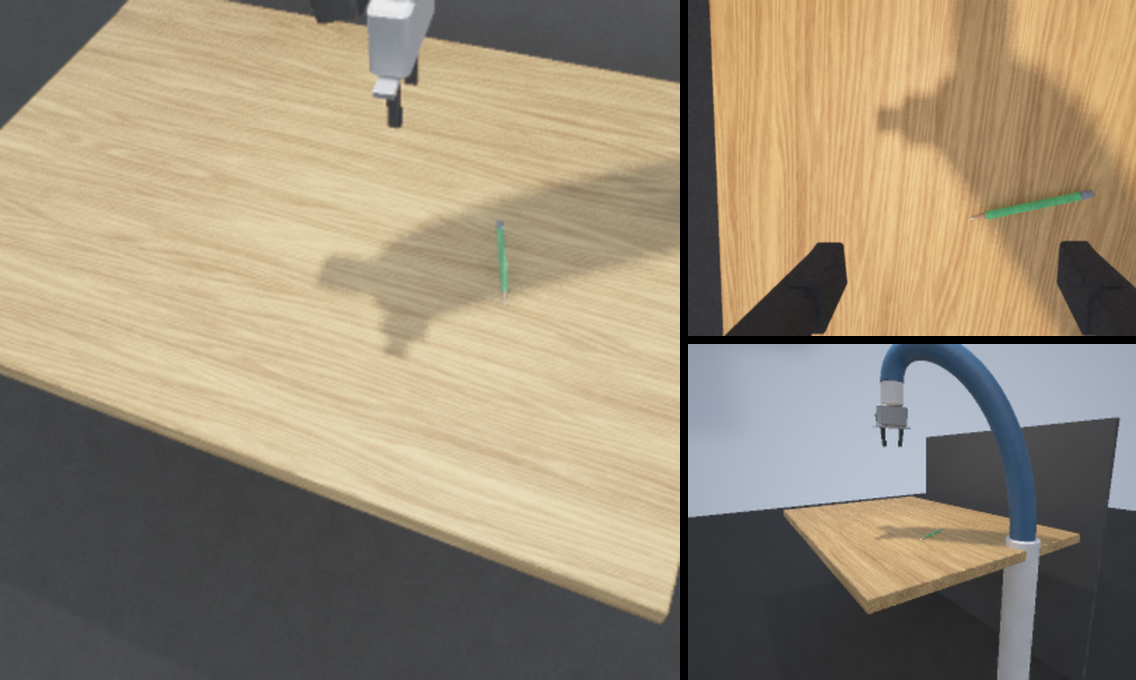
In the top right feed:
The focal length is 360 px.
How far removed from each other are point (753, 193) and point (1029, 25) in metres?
0.324

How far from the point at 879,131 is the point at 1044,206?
0.596ft

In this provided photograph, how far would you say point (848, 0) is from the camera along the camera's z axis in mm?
332

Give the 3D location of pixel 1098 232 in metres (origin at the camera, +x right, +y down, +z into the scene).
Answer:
(0.194, 0.068, 0.364)

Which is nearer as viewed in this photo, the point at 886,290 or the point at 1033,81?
the point at 1033,81

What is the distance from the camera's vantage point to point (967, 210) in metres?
0.373

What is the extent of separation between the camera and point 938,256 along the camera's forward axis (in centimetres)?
39.0

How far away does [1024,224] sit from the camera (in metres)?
0.370

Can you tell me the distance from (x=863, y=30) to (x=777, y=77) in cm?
9.6

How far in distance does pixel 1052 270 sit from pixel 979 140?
0.541 ft

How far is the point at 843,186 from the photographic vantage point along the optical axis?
0.380 metres

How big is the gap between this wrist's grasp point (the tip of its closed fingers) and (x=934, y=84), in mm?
276

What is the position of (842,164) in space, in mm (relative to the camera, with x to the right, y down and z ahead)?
(-71, -4, 374)

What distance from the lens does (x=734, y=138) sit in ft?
1.244

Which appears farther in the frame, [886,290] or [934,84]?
[886,290]

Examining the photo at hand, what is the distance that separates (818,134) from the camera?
36.9cm

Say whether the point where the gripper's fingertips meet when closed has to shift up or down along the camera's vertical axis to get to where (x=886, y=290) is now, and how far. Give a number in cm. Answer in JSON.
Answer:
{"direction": "down", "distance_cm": 11.4}

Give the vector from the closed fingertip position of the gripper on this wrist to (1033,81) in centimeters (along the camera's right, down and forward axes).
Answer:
(10.5, -10.5, 24.5)

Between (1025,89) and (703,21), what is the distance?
95.5cm

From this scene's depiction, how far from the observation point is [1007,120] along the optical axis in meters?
0.344

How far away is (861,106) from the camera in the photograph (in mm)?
356

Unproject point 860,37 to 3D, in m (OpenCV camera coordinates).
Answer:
(-0.048, -0.122, 0.340)

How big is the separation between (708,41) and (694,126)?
23.9 centimetres
